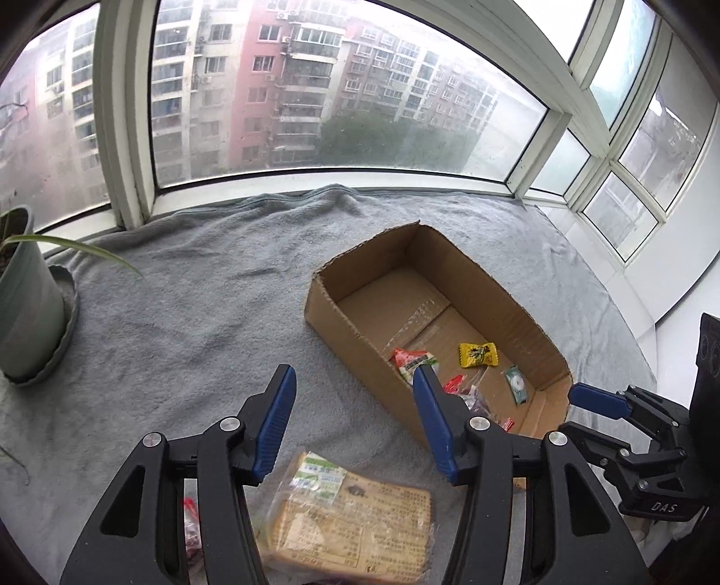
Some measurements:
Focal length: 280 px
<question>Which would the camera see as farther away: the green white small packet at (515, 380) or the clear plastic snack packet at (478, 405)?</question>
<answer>The green white small packet.</answer>
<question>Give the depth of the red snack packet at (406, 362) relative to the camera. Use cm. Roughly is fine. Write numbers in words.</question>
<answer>Twenty-four centimetres.</answer>
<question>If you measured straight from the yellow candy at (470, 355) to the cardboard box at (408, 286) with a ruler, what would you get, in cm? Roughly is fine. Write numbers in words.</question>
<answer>Eleven centimetres.</answer>
